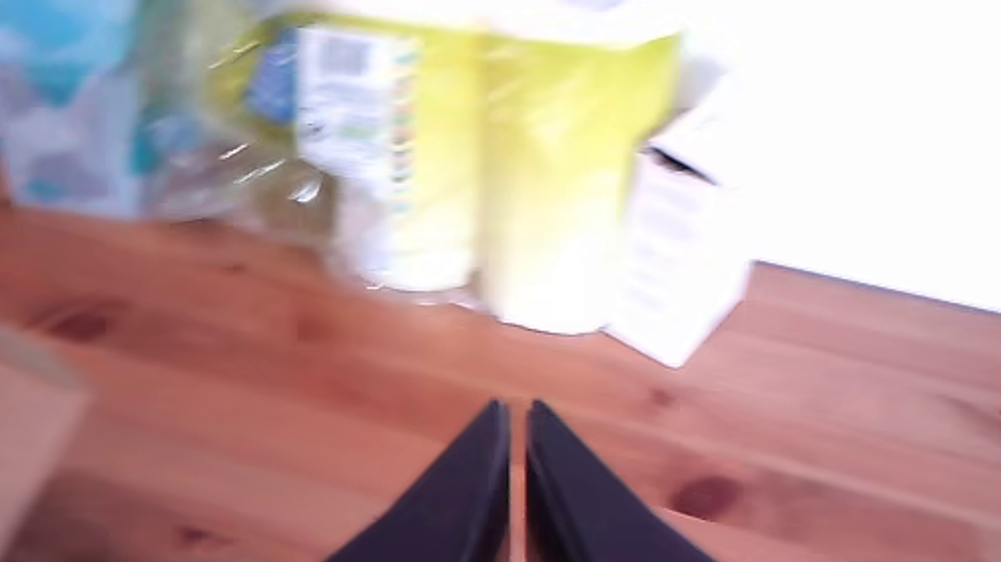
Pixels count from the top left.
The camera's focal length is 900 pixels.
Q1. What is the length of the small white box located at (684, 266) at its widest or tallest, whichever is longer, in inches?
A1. 6.8

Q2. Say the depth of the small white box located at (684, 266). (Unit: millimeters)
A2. 535

